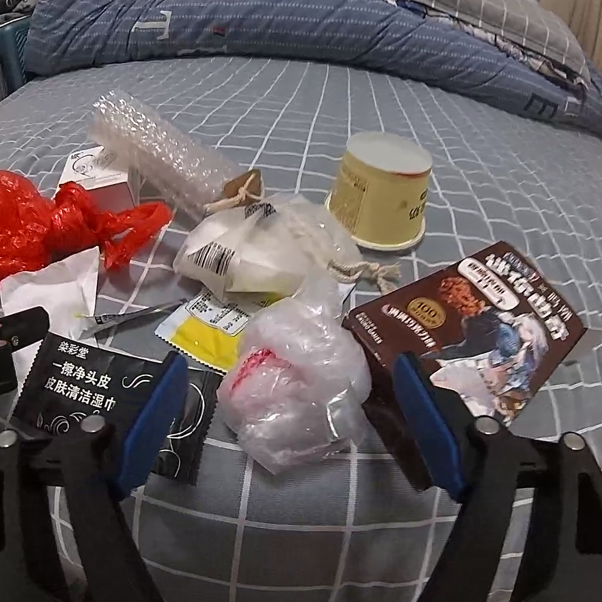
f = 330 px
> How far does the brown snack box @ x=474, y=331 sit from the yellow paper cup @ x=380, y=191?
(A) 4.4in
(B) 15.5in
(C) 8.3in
(A) 4.4in
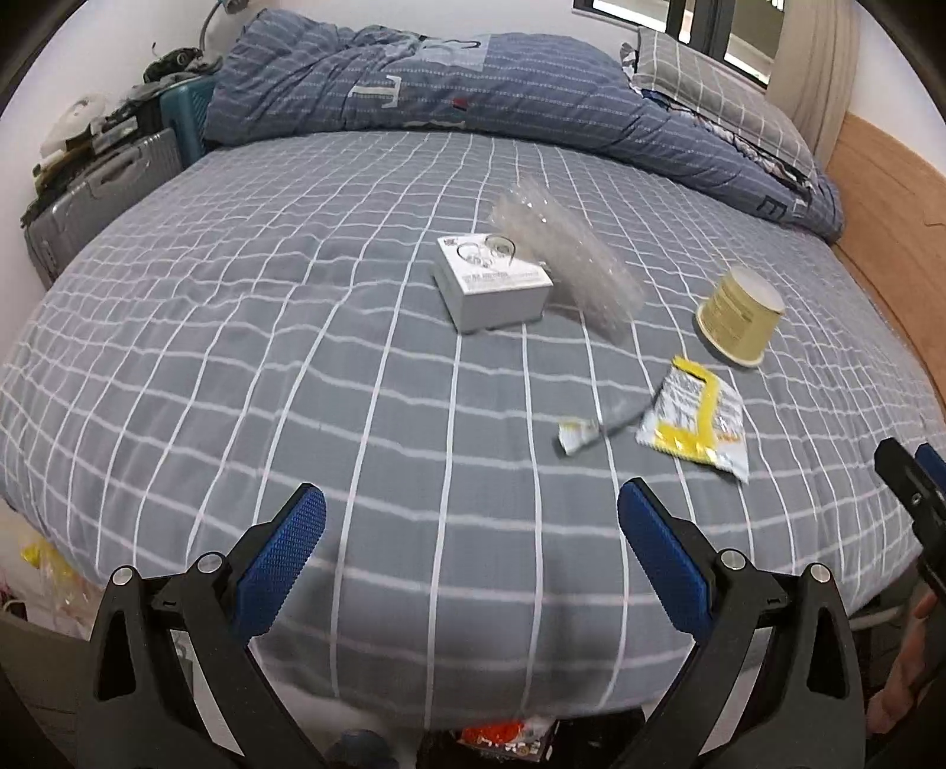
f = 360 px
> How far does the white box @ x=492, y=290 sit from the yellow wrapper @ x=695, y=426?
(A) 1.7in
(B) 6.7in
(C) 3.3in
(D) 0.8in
(B) 6.7in
